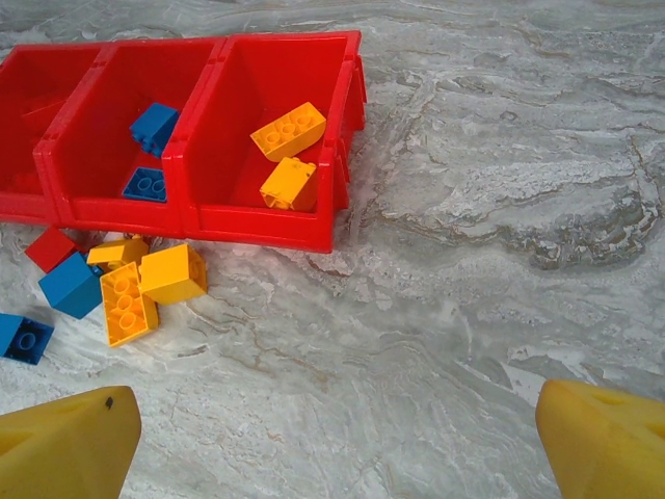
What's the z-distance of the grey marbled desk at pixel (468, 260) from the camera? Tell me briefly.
I'd say 30.4 cm.
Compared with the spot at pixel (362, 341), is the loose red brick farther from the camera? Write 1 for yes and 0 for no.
1
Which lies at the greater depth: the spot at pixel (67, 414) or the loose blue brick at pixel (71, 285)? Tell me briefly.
the loose blue brick at pixel (71, 285)
